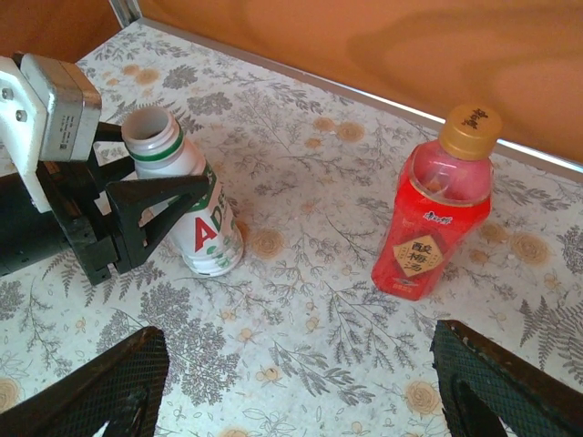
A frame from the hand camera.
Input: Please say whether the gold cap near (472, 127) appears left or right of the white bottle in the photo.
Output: right
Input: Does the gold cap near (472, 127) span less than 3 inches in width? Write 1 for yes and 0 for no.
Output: 1
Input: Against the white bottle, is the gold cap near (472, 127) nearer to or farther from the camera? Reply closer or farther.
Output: closer
